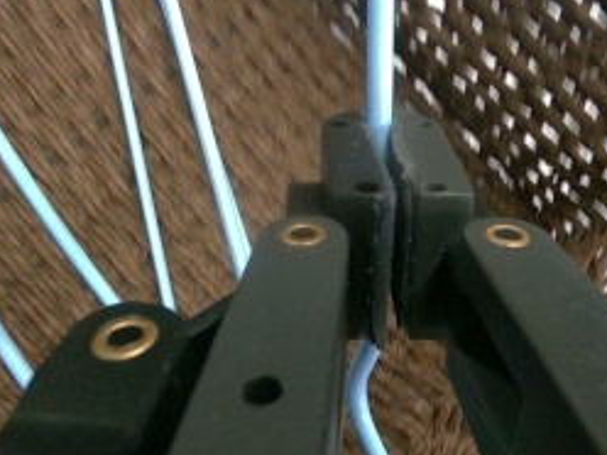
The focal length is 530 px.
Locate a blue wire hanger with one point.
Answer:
[380,20]

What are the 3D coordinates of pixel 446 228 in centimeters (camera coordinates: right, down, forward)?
(2.4, 0.0, 8.6)

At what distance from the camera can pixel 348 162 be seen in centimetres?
9.8

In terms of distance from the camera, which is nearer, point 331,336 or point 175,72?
point 331,336

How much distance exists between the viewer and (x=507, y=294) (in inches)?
2.65

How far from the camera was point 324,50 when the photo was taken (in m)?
0.26

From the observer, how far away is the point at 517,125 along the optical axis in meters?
0.22

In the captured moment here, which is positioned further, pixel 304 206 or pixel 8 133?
pixel 8 133

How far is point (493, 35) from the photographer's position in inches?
8.04

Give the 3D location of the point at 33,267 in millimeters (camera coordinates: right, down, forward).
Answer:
(-99, 15, 204)

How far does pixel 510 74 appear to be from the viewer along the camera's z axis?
0.21 metres

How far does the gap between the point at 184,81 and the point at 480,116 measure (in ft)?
0.44

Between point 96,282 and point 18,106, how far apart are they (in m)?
0.08

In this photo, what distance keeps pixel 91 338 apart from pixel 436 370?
0.19 metres

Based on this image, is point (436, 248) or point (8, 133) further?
point (8, 133)

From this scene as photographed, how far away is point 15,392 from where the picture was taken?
0.19m

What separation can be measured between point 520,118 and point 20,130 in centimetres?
20.4

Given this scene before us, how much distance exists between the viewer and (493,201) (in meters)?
0.26
